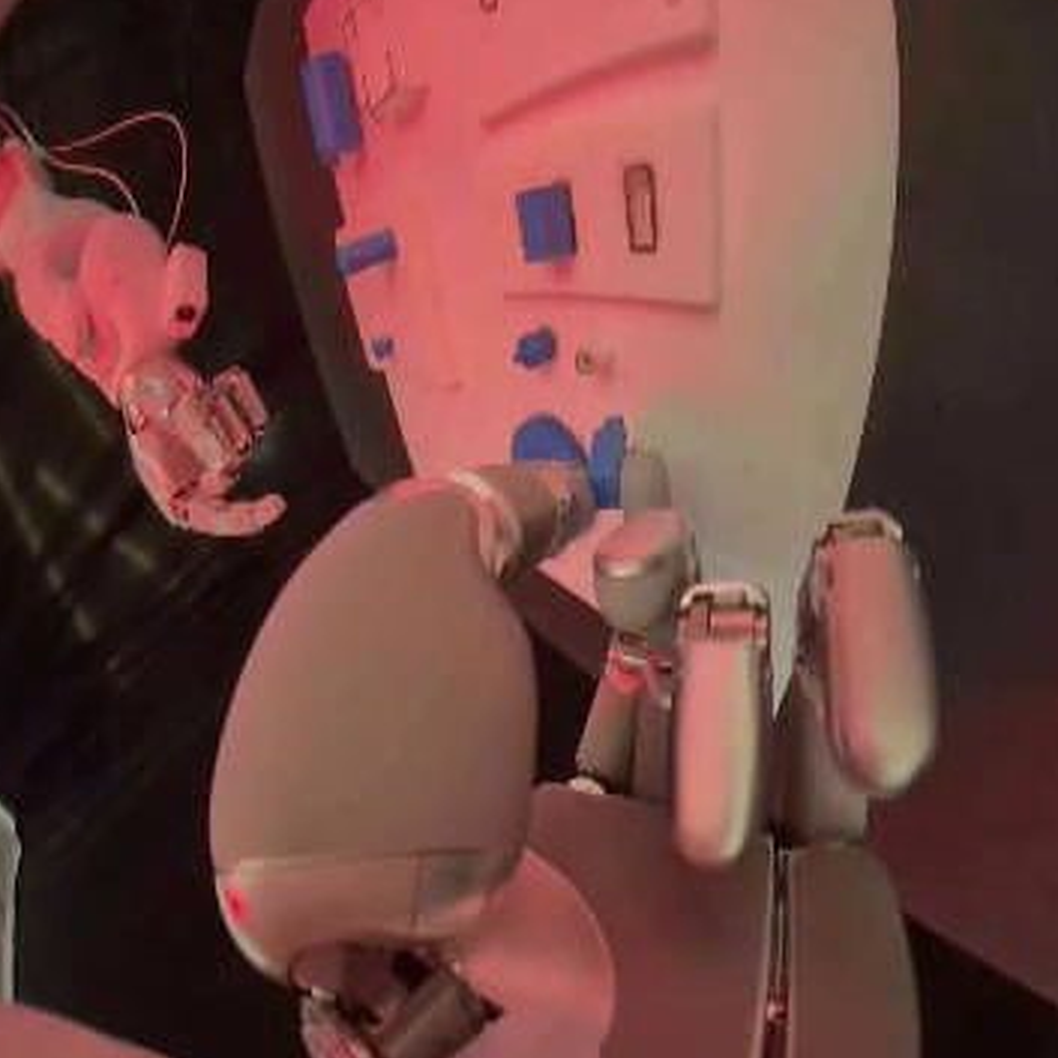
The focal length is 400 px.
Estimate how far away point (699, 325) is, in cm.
12.7
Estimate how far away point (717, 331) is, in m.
0.12
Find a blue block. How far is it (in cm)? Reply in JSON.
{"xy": [549, 232], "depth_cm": 13.0}
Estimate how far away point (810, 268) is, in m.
0.09
